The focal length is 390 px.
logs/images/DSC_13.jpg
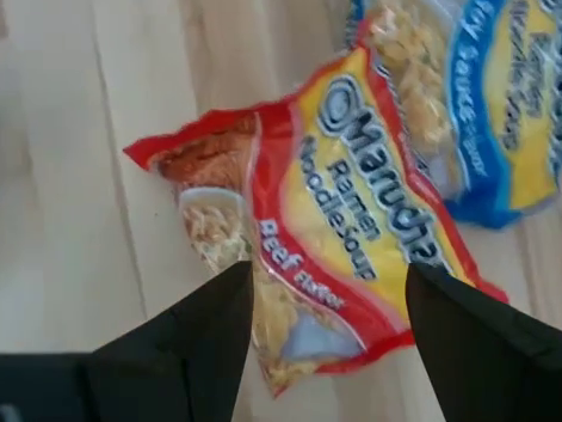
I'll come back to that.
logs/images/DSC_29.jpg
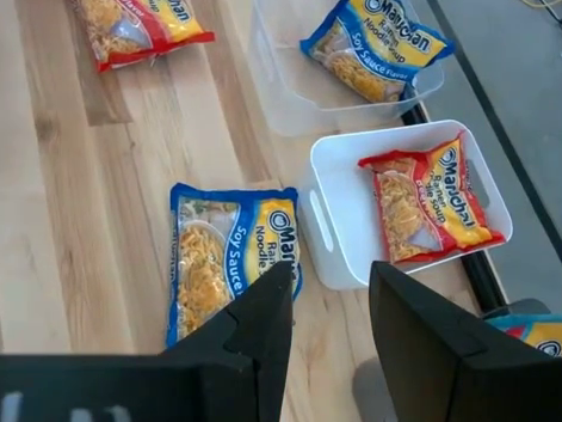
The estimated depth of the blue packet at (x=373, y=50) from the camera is 42.7 cm.
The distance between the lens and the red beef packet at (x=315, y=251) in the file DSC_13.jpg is 15.6 cm.
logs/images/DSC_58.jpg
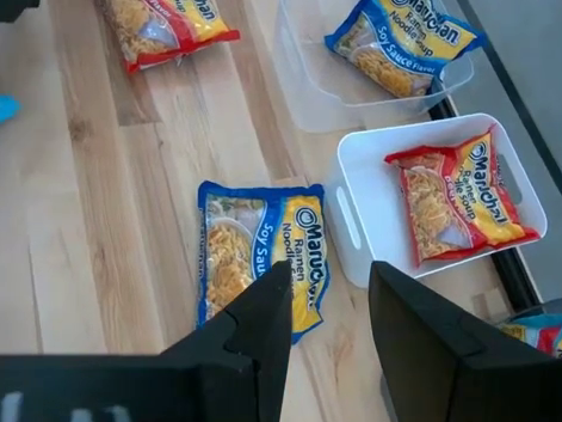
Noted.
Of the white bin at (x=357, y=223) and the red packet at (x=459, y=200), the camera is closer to the white bin.
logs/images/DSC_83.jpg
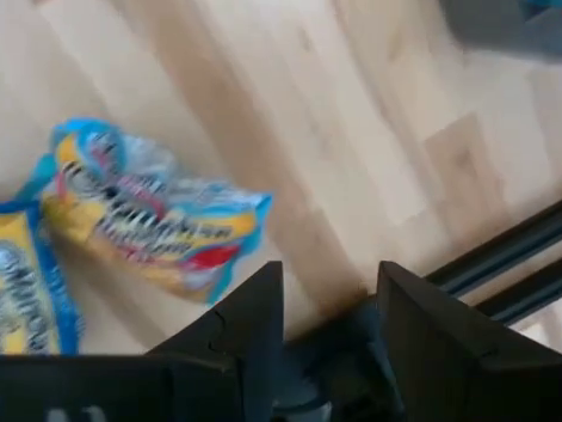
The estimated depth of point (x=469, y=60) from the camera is 25.9 cm.
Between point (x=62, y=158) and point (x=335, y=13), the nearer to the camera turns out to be point (x=62, y=158).
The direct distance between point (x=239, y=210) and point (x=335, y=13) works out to 14.1 cm.
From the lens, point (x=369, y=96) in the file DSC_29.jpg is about 46.4 cm away.
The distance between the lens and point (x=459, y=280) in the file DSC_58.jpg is 41.4 cm.
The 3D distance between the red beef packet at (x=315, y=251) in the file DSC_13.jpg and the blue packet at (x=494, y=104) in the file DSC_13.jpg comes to 10.3 cm.
